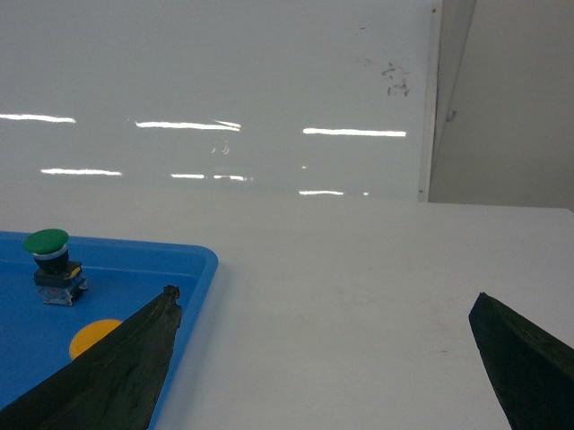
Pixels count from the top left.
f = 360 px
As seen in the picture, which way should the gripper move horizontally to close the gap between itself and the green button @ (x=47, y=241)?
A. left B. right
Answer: A.
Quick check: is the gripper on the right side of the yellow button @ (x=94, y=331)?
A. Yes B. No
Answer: A.
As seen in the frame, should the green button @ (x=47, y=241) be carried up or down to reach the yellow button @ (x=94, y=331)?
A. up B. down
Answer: B.
